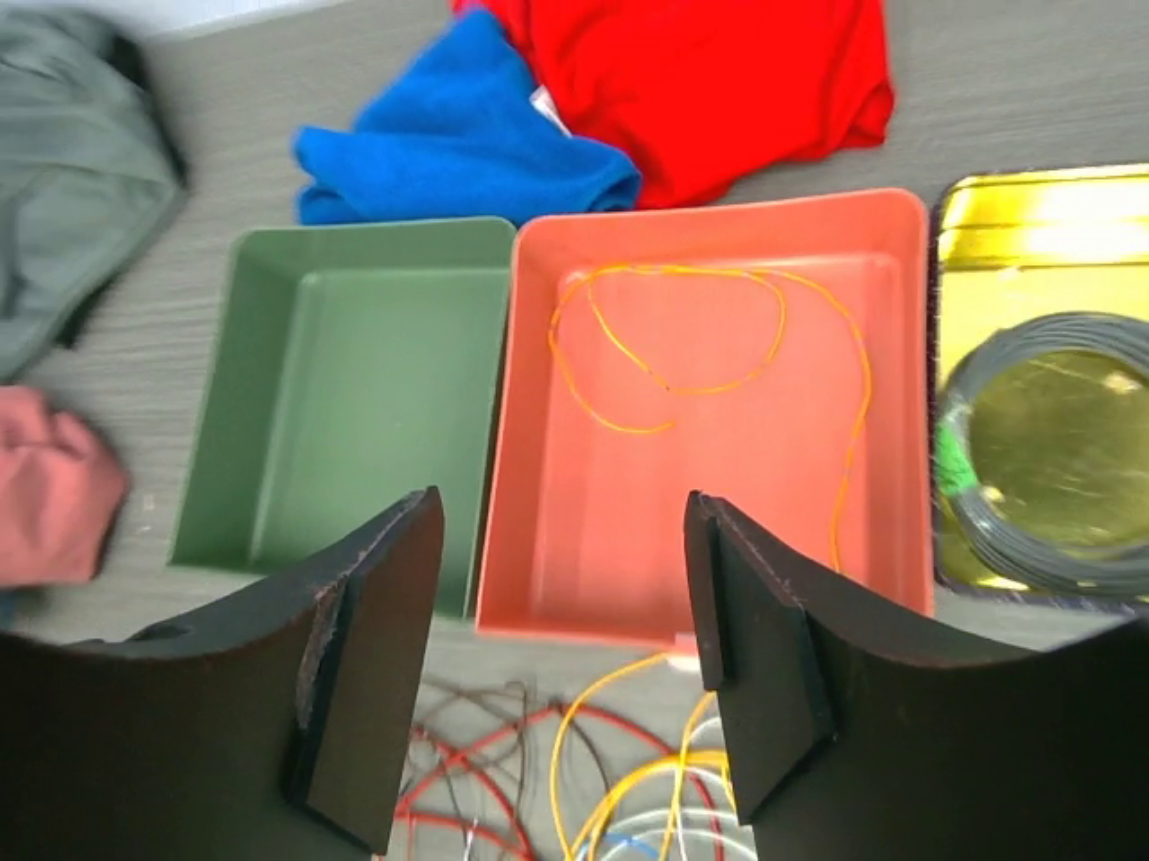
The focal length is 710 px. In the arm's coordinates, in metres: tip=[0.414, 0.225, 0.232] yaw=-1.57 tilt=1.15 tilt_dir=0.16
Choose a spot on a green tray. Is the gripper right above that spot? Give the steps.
Green tray: pixel (352, 386)
Spot straight below the gripper: (717, 568)
Offset right in the picture ≈ -0.216 m
Offset up in the picture ≈ 0.111 m
Picture right, in the arm's axes = (cos(yaw), sin(yaw)) = (cos(-1.57), sin(-1.57)) = (0.001, -1.000)
Picture up, in the arm's axes = (-sin(yaw), cos(yaw)) = (1.000, 0.001)
Move = offset right * picture right + offset up * picture up = -0.216 * (0.001, -1.000) + 0.111 * (1.000, 0.001) = (0.111, 0.216) m
Goal = tip + move = (0.414, 0.225) + (0.111, 0.216) = (0.525, 0.441) m
Length of the move = sqrt(0.111^2 + 0.216^2) = 0.243 m
Lined up (within 0.02 m)? 0.243 >= 0.02, so no
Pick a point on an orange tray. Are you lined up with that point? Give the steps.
Orange tray: pixel (584, 564)
Spot straight below the gripper: (717, 568)
Offset right in the picture ≈ -0.068 m
Offset up in the picture ≈ 0.003 m
Picture right, in the arm's axes = (cos(yaw), sin(yaw)) = (cos(-1.57), sin(-1.57)) = (0.001, -1.000)
Picture up, in the arm's axes = (-sin(yaw), cos(yaw)) = (1.000, 0.001)
Move = offset right * picture right + offset up * picture up = -0.068 * (0.001, -1.000) + 0.003 * (1.000, 0.001) = (0.003, 0.068) m
Goal = tip + move = (0.414, 0.225) + (0.003, 0.068) = (0.417, 0.293) m
Length of the move = sqrt(0.003^2 + 0.068^2) = 0.068 m
Lined up (within 0.02 m)? 0.068 >= 0.02, so no
